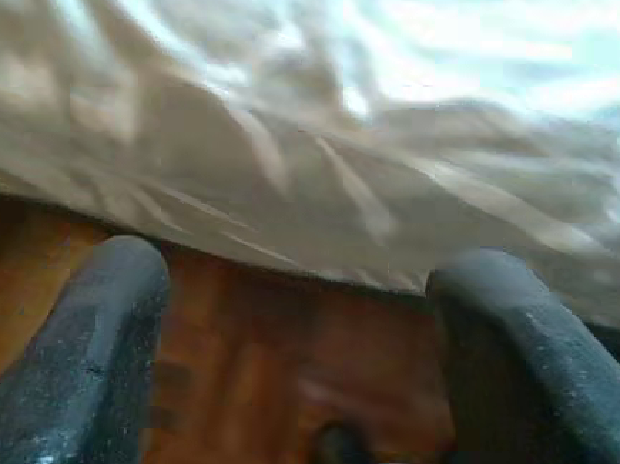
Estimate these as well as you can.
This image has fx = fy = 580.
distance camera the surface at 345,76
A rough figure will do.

295 mm

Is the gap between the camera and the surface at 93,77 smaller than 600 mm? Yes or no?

yes

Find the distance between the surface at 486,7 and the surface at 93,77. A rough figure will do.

205 mm

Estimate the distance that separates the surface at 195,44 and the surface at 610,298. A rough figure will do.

272 mm

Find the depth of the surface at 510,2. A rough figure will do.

305 mm

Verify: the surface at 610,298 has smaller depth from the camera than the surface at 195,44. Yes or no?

no

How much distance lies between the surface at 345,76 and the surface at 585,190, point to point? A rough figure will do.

134 mm

